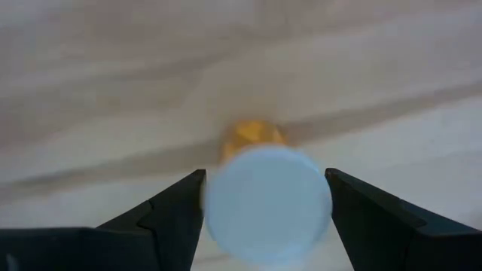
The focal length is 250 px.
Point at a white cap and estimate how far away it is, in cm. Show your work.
Pixel: (268, 196)
Endpoints: (204, 204), (331, 204)
Apparent span = 331 - 204 = 127 px
Physical span ≈ 4.3 cm
Depth = focal length · physical span / apparent span = 250 · 4.3 / 127 = 8.5 cm
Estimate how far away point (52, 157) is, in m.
0.14
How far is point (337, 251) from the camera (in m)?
0.17
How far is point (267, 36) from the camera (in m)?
0.13
